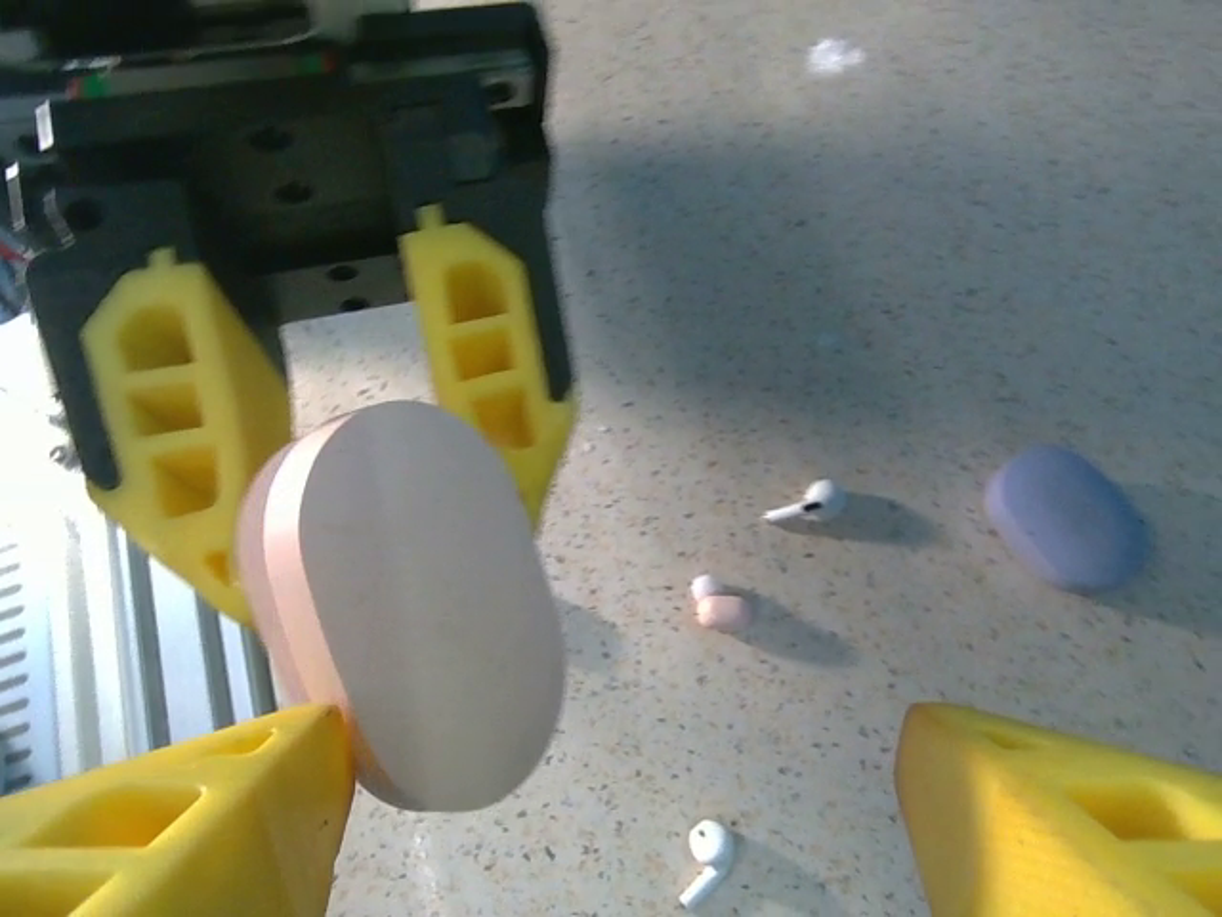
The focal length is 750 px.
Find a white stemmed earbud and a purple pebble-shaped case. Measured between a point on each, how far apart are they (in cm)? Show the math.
White stemmed earbud: at (802, 507), depth ≈ 30.8 cm
Purple pebble-shaped case: at (1066, 516), depth ≈ 28.0 cm
Offset in the image plane ≈ 9.3 cm
Depth offset = 30.8 - 28.0 = 2.8 cm
Total distance = √(offset in the image plane² + depth offset²) = √(9.3² + 2.8²) = 9.7 cm
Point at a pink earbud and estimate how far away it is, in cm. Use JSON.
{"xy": [718, 610], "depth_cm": 29.8}
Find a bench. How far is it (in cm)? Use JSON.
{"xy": [860, 249], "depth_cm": 35.6}
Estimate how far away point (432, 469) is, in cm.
9.5
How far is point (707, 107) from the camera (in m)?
0.392
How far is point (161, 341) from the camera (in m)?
0.123
